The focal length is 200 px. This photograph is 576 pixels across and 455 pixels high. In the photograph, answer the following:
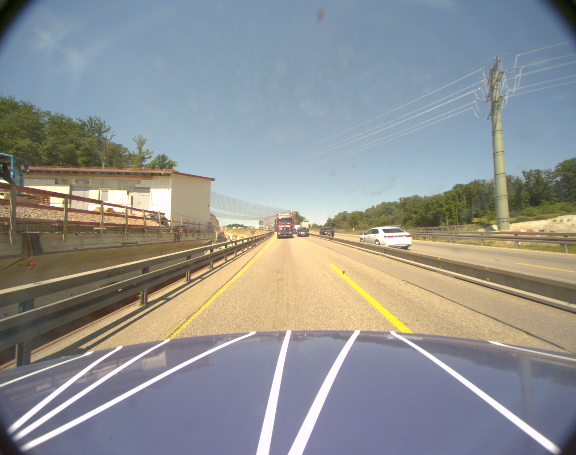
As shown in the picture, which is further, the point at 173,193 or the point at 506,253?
the point at 173,193

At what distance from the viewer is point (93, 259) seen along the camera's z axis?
1037 cm

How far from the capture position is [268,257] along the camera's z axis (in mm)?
11785

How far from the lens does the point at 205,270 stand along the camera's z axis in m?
8.13

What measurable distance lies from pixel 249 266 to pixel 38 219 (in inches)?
380

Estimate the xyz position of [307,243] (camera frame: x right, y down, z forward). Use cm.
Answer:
(184, 140, 2013)

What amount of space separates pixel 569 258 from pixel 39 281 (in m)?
21.8

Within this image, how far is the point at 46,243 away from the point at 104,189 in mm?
12170

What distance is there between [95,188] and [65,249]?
1222cm

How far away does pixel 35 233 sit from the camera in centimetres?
738

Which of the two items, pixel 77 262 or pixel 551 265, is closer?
pixel 551 265

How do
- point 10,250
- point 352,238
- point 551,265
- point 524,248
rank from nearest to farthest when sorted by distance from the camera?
point 10,250 → point 551,265 → point 524,248 → point 352,238

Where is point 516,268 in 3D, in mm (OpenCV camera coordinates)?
(7939, 1354, 7057)

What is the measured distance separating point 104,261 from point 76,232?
3.34 metres

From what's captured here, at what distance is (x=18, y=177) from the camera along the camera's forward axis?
11.2m

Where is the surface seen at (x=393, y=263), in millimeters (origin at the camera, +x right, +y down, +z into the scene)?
(4562, 1463, 8885)

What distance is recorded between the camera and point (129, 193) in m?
17.3

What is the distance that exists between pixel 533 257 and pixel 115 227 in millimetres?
20227

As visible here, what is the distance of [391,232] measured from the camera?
11375mm

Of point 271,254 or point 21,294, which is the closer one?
point 21,294

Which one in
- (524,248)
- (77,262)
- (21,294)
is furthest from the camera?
(524,248)

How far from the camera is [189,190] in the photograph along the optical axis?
21.0 meters

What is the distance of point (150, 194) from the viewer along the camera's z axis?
1724 cm
